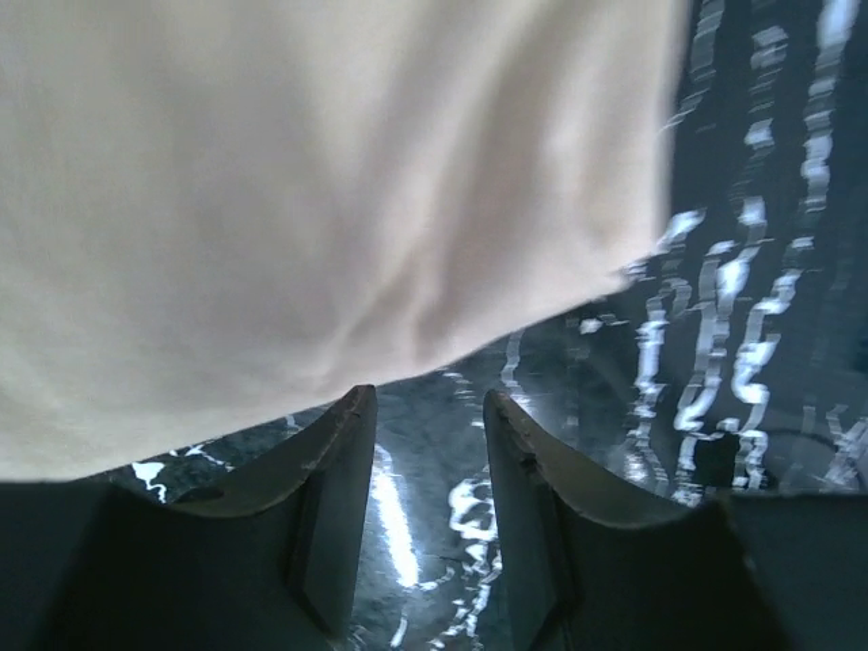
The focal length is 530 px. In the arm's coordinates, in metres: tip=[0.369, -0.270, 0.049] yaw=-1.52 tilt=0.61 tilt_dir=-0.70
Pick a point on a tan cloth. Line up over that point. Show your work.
Tan cloth: pixel (273, 204)
Where the gripper would land: (383, 344)
Error right in the image ~ -0.031 m
Error up in the image ~ 0.050 m
Image right, in the arm's axes = (cos(yaw), sin(yaw)) = (cos(-1.52), sin(-1.52)) = (0.051, -0.999)
Image up, in the arm's axes = (-sin(yaw), cos(yaw)) = (0.999, 0.051)
Move = error right * image right + error up * image up = -0.031 * (0.051, -0.999) + 0.050 * (0.999, 0.051) = (0.048, 0.034) m
New position = tip + move = (0.369, -0.270) + (0.048, 0.034) = (0.417, -0.236) m
Length of the move = sqrt(0.048**2 + 0.034**2) = 0.059 m
Lined up before moving (within 0.02 m)? 0.059 >= 0.02, so no
